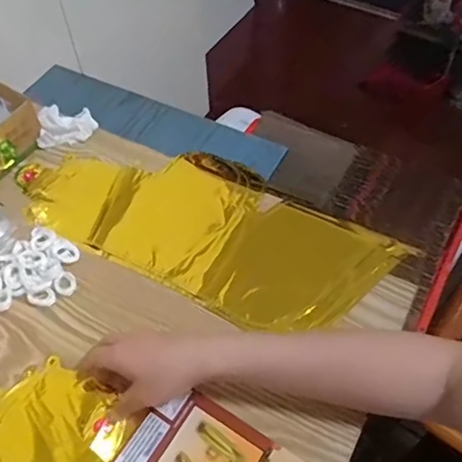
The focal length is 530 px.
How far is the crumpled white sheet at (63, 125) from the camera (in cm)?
69.2
